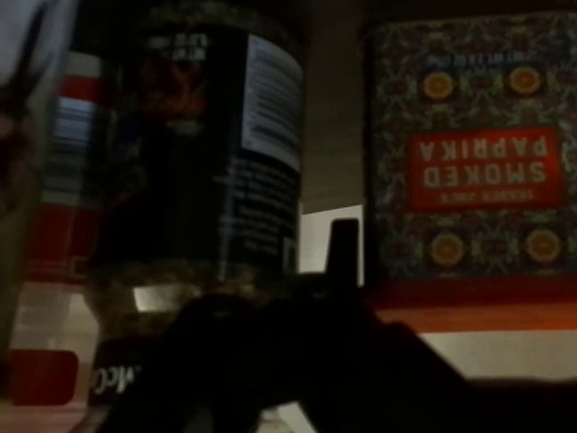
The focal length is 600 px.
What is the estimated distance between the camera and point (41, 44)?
0.340ft

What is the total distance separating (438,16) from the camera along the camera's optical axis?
6.36 inches

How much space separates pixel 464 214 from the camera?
0.139 meters

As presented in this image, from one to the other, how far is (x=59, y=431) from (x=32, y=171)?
0.218 ft

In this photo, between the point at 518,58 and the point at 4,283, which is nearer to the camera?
the point at 4,283

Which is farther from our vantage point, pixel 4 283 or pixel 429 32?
pixel 429 32

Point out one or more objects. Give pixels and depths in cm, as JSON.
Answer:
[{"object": "boxy Smoked Paprika tin", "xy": [484, 97], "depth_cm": 14.7}, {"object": "dark-labelled bottle", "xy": [197, 164], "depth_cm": 14.4}]

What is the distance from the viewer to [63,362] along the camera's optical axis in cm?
14.3

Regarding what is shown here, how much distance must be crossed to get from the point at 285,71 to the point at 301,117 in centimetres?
1.4

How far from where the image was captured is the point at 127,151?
0.495 feet

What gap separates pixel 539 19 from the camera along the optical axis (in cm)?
15.1

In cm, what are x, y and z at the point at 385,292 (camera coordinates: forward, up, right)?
(13.8, -1.8, 2.3)

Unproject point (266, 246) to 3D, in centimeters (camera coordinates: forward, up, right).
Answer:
(14.6, -0.7, -0.5)

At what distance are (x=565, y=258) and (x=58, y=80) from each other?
0.110m

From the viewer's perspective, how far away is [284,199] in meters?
0.153

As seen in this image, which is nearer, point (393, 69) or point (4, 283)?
point (4, 283)

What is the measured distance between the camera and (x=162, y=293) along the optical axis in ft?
0.453

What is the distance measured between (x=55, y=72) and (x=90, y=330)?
6.2cm
